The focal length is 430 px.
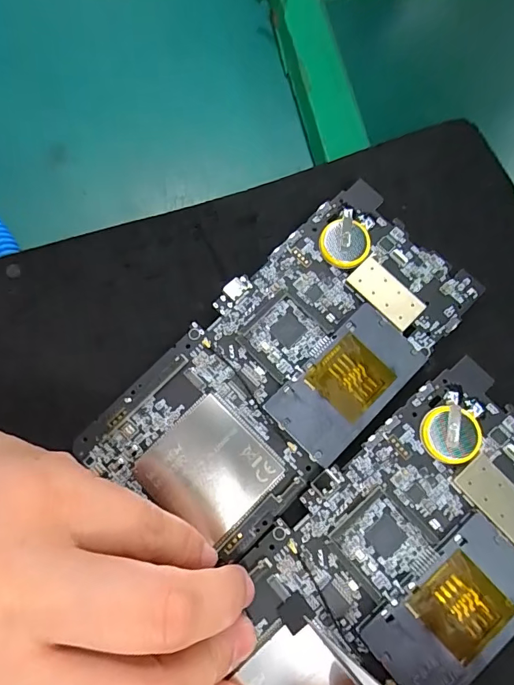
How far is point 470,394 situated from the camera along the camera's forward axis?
158 millimetres

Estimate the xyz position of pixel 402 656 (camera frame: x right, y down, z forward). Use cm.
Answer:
(4.7, 10.1, 13.8)

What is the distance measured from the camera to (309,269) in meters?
0.173

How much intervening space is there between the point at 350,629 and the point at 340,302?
0.115 m

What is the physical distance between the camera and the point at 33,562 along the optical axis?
0.098 meters

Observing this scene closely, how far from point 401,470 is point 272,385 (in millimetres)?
55

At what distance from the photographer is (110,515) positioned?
4.56 inches

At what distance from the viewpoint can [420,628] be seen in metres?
0.139

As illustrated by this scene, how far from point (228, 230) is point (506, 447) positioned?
0.445ft

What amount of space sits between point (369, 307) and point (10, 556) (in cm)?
13.5

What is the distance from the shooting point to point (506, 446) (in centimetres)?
15.2

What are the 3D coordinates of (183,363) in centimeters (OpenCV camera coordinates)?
(-2.8, 0.8, 16.4)

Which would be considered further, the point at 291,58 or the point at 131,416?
the point at 291,58

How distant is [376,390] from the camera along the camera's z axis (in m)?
0.161

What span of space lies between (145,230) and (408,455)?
139 millimetres

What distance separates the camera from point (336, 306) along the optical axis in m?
0.169

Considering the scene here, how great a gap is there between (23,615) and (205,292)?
119 mm

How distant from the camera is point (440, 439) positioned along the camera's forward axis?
15.4 centimetres

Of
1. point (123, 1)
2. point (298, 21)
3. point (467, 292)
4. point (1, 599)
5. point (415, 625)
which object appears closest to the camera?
point (1, 599)

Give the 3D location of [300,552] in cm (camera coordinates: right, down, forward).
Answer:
(1.5, 7.3, 15.0)

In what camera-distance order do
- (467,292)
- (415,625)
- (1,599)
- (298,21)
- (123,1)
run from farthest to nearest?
1. (123,1)
2. (298,21)
3. (467,292)
4. (415,625)
5. (1,599)

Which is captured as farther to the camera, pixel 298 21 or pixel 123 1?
pixel 123 1

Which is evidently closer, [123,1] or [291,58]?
[291,58]
